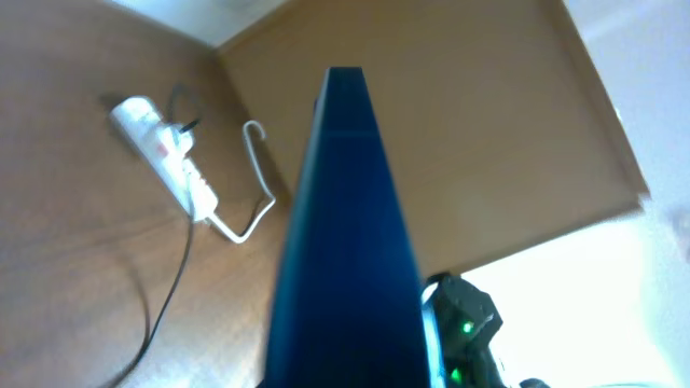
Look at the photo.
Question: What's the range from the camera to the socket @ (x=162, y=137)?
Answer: Approx. 499mm.

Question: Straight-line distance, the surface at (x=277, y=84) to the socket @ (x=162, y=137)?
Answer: Approx. 513mm.

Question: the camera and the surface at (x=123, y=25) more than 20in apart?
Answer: Yes.

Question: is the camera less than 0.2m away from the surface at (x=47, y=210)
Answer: No.

